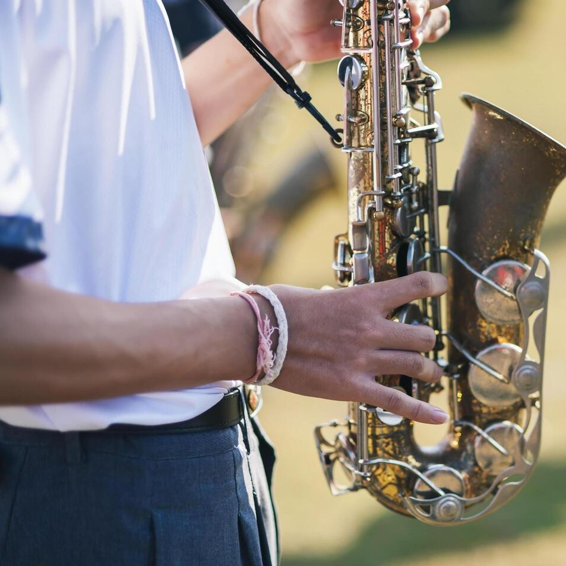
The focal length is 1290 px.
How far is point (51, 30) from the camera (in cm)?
89.2
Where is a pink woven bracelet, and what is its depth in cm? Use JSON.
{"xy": [262, 340], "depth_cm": 92.1}
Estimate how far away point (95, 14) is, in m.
0.922
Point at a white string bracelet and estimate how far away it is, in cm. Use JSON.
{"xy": [264, 338], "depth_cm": 92.2}
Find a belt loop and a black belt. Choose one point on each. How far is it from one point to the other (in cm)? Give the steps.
Belt loop: pixel (244, 419), depth ≈ 105.4 cm
Black belt: pixel (196, 423), depth ≈ 99.0 cm
Difference in the image plane ≈ 2.9 cm
Depth difference = 105.4 - 99.0 = 6.4 cm
Distance = √(difference in the image plane² + depth difference²) = √(2.9² + 6.4²) = 7.0 cm
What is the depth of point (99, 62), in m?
0.930
